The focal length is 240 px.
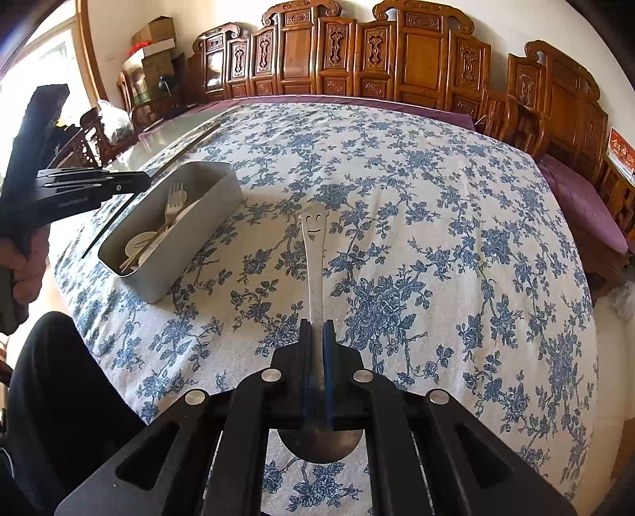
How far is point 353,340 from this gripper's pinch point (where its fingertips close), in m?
0.080

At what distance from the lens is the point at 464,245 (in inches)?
9.87

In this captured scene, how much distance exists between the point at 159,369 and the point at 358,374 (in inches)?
8.22

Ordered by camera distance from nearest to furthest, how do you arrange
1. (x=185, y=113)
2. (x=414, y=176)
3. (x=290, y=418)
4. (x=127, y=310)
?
(x=290, y=418) → (x=127, y=310) → (x=414, y=176) → (x=185, y=113)

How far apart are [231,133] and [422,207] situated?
49.6 cm

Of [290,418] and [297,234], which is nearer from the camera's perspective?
[290,418]

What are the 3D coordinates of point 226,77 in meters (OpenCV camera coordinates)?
(-0.645, -1.361, 1.272)

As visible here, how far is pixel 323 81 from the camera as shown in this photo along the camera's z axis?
108.4cm

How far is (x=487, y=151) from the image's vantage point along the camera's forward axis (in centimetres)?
41.2

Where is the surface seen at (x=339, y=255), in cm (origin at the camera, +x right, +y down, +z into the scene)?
(2.4, -1.3, 25.4)

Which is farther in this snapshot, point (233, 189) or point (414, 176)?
point (414, 176)

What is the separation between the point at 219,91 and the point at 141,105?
619 mm

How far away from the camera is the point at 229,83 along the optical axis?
1.295 meters

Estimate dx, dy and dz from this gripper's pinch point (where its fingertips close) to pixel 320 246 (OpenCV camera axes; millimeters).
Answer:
(2, -49, 20)

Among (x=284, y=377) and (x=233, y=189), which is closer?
(x=284, y=377)

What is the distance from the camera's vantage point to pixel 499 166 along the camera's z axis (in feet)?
1.219

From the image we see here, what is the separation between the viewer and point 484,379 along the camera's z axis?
0.524 ft

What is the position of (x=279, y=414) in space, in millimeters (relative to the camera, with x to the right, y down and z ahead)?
(-11, 46, 66)

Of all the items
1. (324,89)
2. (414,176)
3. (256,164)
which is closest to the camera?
(414,176)

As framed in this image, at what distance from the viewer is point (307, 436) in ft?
0.276

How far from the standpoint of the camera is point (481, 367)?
0.548 ft

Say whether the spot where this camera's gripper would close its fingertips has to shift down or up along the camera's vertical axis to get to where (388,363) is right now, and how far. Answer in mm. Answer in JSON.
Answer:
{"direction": "down", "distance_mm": 41}

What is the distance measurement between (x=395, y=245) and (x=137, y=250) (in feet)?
1.036

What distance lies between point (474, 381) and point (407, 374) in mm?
64

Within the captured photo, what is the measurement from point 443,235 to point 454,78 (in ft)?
3.761

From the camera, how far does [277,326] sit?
21.2cm

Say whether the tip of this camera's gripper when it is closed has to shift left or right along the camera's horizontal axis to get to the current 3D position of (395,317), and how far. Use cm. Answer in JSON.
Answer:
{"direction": "right", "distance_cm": 6.9}
